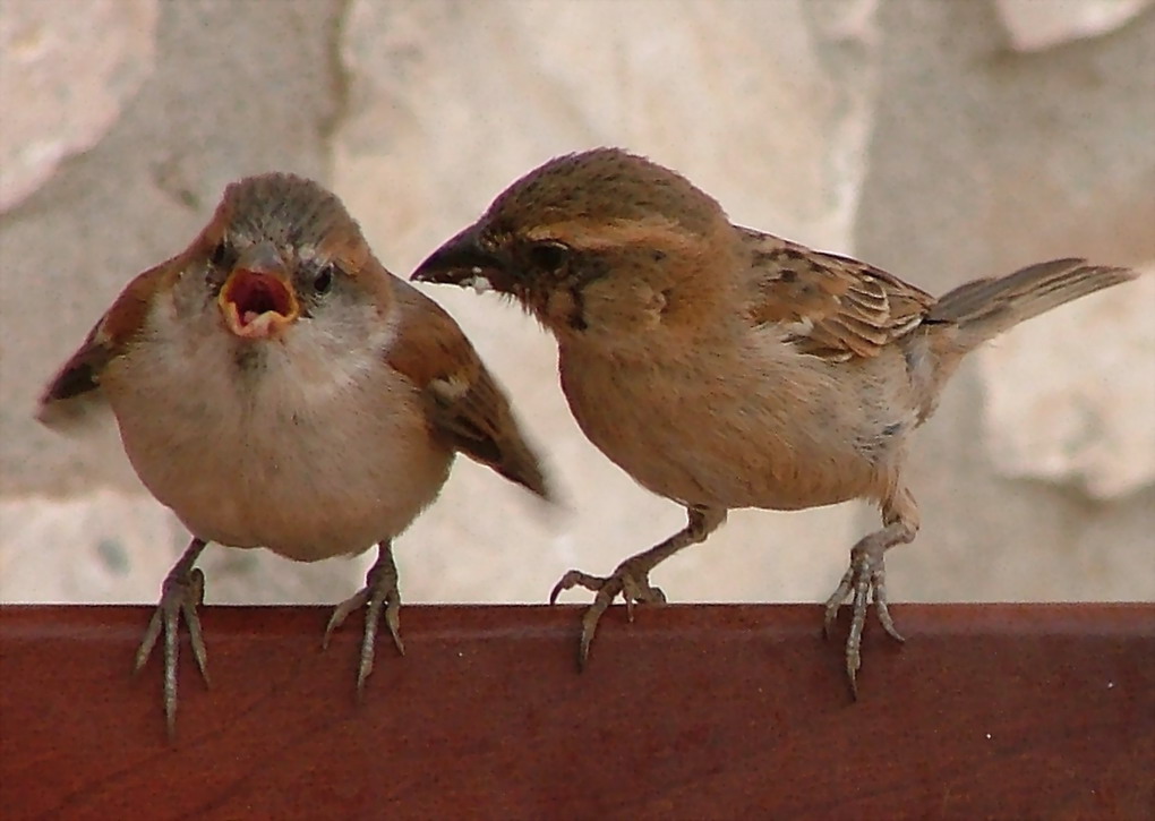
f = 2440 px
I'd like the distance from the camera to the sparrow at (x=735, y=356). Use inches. About 18.0 in.
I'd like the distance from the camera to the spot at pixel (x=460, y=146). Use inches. About 21.2 in.
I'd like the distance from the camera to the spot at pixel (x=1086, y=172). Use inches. About 22.3 in.
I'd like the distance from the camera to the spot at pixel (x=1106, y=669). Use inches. About 16.0 in.
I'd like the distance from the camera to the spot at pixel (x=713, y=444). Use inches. About 17.7 in.
